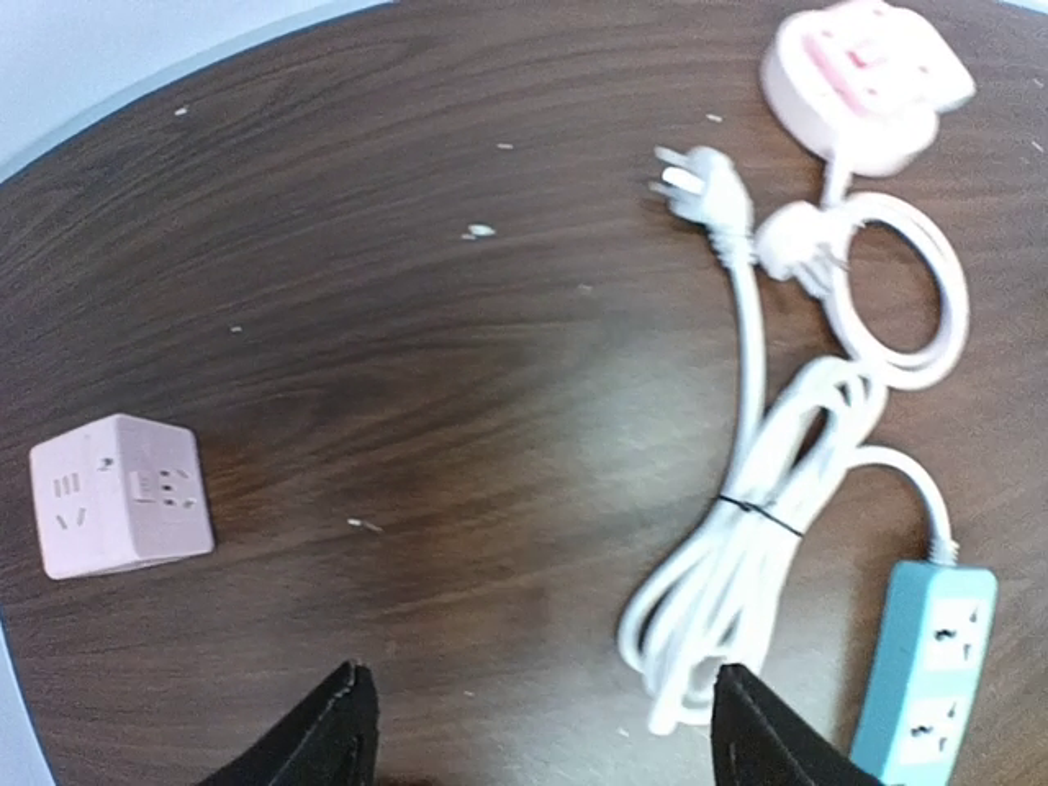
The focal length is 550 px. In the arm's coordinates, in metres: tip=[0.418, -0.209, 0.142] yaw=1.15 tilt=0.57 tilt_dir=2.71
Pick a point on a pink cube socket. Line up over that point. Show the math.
Pink cube socket: at (118, 483)
Spot straight below the gripper: (541, 581)
Error right in the image ~ -0.164 m
Error up in the image ~ 0.035 m
Image right, in the arm's axes = (cos(yaw), sin(yaw)) = (cos(1.15), sin(1.15)) = (0.408, 0.913)
Image up, in the arm's axes = (-sin(yaw), cos(yaw)) = (-0.913, 0.408)
Move = error right * image right + error up * image up = -0.164 * (0.408, 0.913) + 0.035 * (-0.913, 0.408) = (-0.099, -0.135) m
New position = tip + move = (0.418, -0.209) + (-0.099, -0.135) = (0.319, -0.344) m
Distance to move = sqrt((-0.099)**2 + (-0.135)**2) = 0.167 m
Lined up before moving (within 0.02 m)? 0.167 >= 0.02, so no
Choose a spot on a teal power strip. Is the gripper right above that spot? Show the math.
Teal power strip: at (937, 623)
Spot straight below the gripper: (541, 581)
Error right in the image ~ 0.182 m
Error up in the image ~ -0.029 m
Image right, in the arm's axes = (cos(yaw), sin(yaw)) = (cos(1.15), sin(1.15)) = (0.408, 0.913)
Image up, in the arm's axes = (-sin(yaw), cos(yaw)) = (-0.913, 0.408)
Move = error right * image right + error up * image up = 0.182 * (0.408, 0.913) + (-0.029) * (-0.913, 0.408) = (0.101, 0.154) m
New position = tip + move = (0.418, -0.209) + (0.101, 0.154) = (0.519, -0.055) m
Distance to move = sqrt(0.101**2 + 0.154**2) = 0.184 m
Lined up (within 0.02 m)? 0.184 >= 0.02, so no
